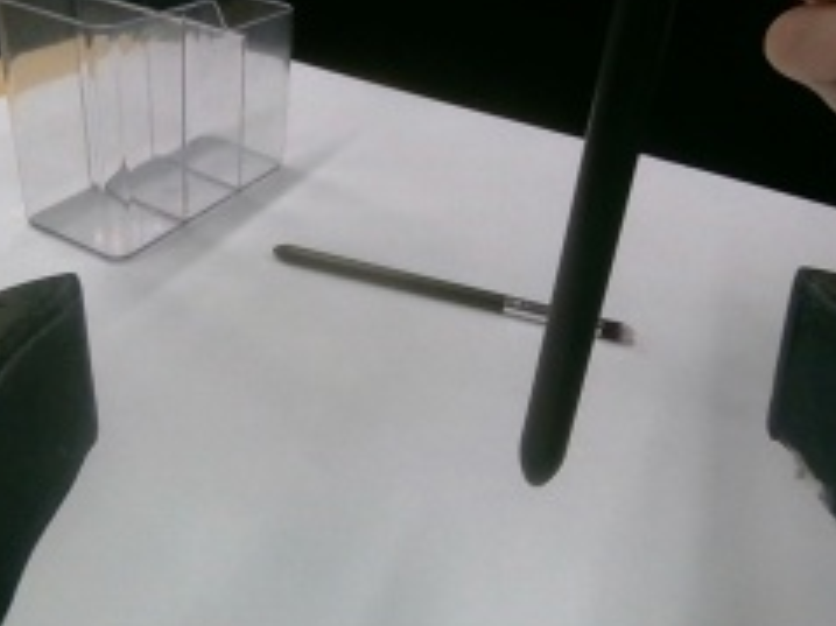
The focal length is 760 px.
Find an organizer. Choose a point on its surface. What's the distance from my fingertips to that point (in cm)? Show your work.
Where the fingertips would meet: pixel (422, 306), depth ≈ 11.4 cm
Organizer: pixel (141, 50), depth ≈ 28.5 cm
Ahead = object depth − fingertip depth = 28.5 − 11.4 = 17.1 cm
Right of the fingertips ≈ -9.1 cm
Down from the fingertips ≈ -8.5 cm
Total distance = √(ahead² + right² + down²) = √(17.1² + (-9.1)² + (-8.5)²) = 21.2 cm
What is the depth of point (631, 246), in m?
0.376
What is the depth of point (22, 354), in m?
0.076
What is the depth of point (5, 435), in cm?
7.2
